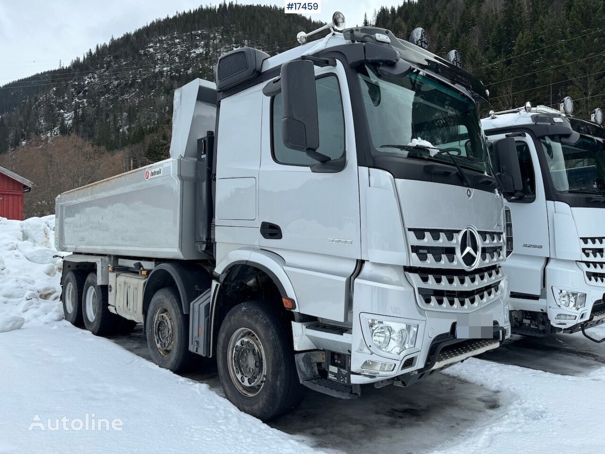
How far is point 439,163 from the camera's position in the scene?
3525 mm

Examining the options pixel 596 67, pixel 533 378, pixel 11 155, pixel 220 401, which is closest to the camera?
pixel 220 401

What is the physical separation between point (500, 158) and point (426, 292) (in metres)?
2.72

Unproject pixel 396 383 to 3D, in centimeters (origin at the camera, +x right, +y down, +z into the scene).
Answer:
(68, 113, 340)

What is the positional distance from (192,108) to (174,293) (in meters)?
2.10

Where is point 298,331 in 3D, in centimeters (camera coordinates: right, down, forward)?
(-3, 80, 360)

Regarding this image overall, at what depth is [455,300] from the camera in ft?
11.1

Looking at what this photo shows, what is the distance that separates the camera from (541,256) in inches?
234

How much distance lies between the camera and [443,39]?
42.8 m

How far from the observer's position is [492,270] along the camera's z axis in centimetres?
399

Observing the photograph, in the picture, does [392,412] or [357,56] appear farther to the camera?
[392,412]

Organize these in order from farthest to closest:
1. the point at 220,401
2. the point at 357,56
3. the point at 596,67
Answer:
the point at 596,67 → the point at 220,401 → the point at 357,56

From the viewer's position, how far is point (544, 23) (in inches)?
1406

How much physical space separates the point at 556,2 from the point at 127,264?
46.8m

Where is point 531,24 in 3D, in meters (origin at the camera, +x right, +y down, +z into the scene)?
(19.21, -16.99, 39.31)

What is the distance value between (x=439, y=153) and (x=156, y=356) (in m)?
3.94

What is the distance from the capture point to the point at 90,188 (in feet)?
24.8

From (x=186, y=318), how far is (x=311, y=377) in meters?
2.02

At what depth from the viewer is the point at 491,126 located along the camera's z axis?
6691 millimetres

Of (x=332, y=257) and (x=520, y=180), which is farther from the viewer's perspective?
(x=520, y=180)

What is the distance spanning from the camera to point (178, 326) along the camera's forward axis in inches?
201

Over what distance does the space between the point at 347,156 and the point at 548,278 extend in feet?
12.5
